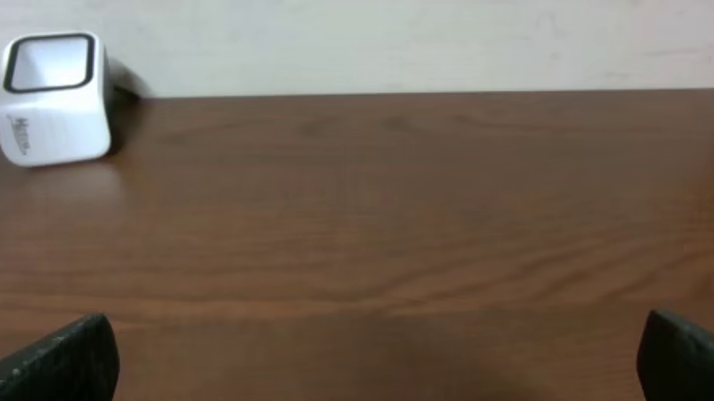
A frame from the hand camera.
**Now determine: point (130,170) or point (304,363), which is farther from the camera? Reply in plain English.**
It's point (130,170).

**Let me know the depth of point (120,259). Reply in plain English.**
Estimated at 36.6 cm.

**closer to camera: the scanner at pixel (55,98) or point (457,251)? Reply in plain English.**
Closer: point (457,251)

